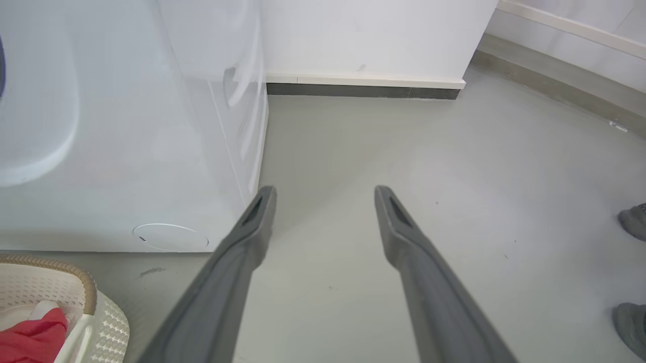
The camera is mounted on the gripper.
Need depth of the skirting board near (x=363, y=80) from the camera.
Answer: Roughly 84.3 cm from the viewpoint.
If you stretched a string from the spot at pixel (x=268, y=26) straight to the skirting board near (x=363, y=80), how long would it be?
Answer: Approximately 34.0 cm.
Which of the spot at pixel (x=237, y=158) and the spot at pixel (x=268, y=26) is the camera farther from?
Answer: The spot at pixel (x=268, y=26).
